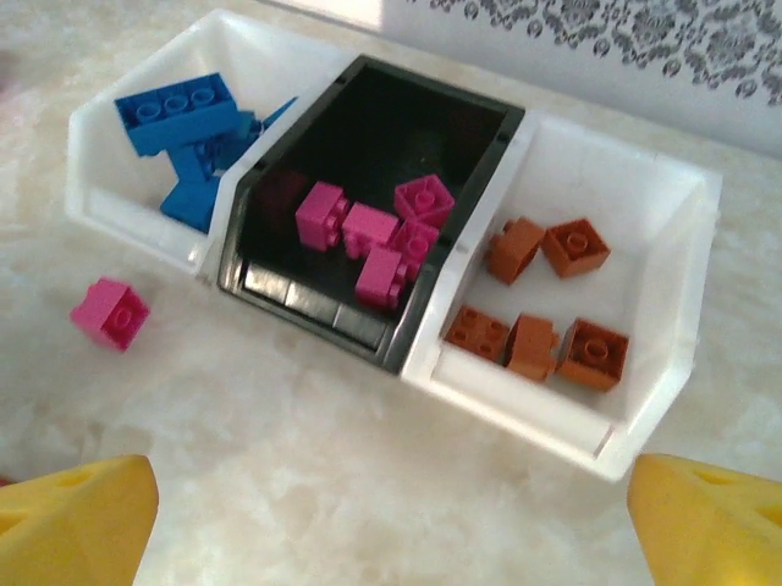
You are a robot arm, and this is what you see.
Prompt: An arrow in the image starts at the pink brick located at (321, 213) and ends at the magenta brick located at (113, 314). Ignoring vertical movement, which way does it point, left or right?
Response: left

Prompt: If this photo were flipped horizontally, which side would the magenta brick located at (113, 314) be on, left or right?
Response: right

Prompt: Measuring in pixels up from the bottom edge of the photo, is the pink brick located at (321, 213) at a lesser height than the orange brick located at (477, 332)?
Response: no

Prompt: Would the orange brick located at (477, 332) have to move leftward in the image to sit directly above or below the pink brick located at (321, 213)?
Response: yes

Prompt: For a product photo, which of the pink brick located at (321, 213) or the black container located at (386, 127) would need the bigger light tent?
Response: the black container

